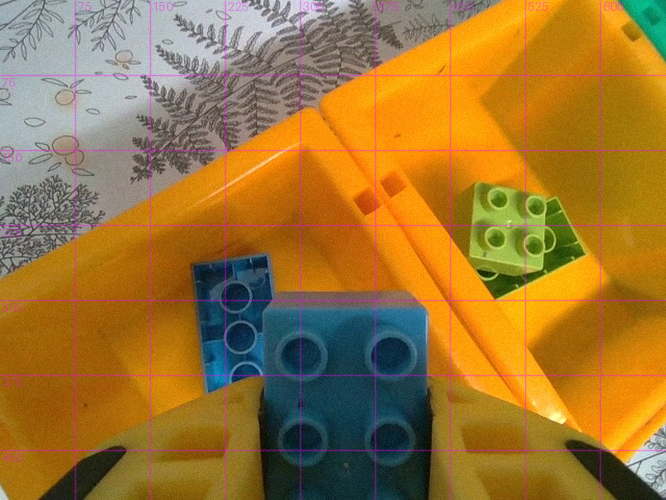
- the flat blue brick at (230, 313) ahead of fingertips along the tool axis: 6.0 cm.
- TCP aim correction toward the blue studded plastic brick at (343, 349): Left by 0.0 cm, up by 2.4 cm.
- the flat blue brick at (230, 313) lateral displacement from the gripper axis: Left by 4.3 cm.
